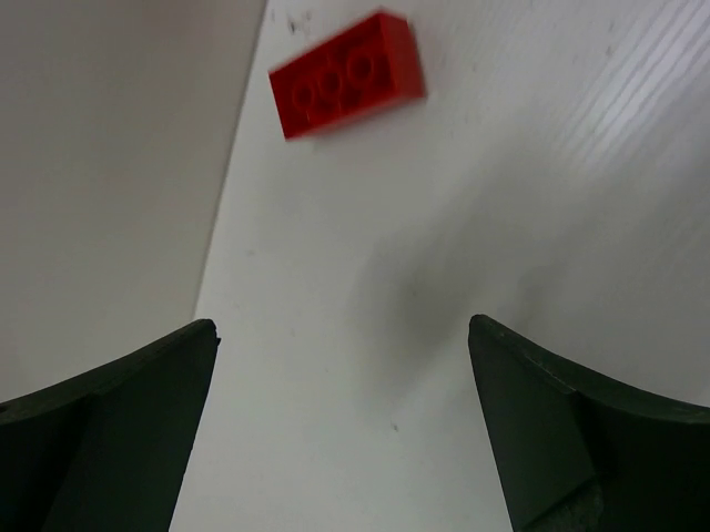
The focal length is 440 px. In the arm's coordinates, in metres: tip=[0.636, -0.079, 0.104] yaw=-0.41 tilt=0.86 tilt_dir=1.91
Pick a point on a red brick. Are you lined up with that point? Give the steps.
Red brick: pixel (347, 74)
Going straight down, the gripper lands at: (441, 276)
Offset right in the picture ≈ -0.032 m
Offset up in the picture ≈ 0.086 m
Picture right, in the arm's axes = (cos(yaw), sin(yaw)) = (cos(-0.41), sin(-0.41)) = (0.917, -0.399)
Picture up, in the arm's axes = (-sin(yaw), cos(yaw)) = (0.399, 0.917)
Move = offset right × picture right + offset up × picture up = -0.032 × (0.917, -0.399) + 0.086 × (0.399, 0.917) = (0.005, 0.092) m
Target = tip + move = (0.636, -0.079) + (0.005, 0.092) = (0.641, 0.013) m
Distance to move = √(0.005² + 0.092²) = 0.092 m
Lined up (within 0.02 m)? 0.092 ≥ 0.02, so no
